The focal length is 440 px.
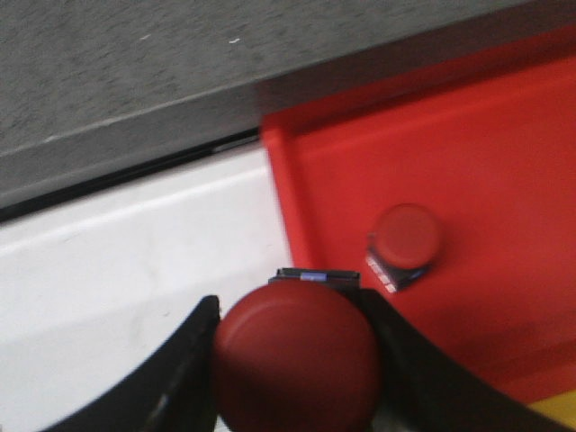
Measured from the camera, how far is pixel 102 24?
1.055 feet

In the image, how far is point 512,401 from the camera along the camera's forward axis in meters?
0.066

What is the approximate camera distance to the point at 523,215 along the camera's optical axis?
32.0 cm

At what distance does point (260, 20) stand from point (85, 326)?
10.13 inches

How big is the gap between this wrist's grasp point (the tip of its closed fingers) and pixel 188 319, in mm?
31

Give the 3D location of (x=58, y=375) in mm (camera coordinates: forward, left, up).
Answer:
(325, 165, -124)

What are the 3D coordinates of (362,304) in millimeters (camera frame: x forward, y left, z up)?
(103, -18, -23)

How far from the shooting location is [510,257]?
12.20 inches

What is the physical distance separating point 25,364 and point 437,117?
370 mm

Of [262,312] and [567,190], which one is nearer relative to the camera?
[262,312]

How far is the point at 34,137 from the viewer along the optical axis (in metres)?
0.294

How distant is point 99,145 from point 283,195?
5.18 inches

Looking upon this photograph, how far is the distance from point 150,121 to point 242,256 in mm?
120

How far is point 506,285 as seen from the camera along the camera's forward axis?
303 millimetres

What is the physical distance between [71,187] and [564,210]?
37.5 centimetres

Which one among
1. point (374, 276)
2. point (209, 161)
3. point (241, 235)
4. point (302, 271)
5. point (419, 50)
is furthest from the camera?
point (209, 161)

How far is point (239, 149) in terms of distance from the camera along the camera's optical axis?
14.84 inches

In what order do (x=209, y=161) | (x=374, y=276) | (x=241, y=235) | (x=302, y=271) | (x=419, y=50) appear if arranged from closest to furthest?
(x=302, y=271) → (x=419, y=50) → (x=374, y=276) → (x=241, y=235) → (x=209, y=161)

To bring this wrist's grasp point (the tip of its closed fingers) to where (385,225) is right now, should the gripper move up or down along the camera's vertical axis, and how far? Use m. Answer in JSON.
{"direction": "up", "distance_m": 0.020}

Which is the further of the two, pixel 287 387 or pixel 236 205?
pixel 236 205

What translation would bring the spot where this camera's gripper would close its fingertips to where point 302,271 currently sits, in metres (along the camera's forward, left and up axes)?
(0.011, -0.002, 0.013)

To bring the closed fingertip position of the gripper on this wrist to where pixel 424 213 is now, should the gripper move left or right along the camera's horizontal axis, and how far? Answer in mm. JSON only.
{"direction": "right", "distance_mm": 76}

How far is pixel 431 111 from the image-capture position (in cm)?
36.1

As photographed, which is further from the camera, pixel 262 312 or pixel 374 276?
pixel 374 276

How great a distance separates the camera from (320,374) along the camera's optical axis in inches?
3.23

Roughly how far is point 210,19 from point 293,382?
28.4cm

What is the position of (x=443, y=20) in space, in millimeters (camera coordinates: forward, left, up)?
(282, -100, 117)
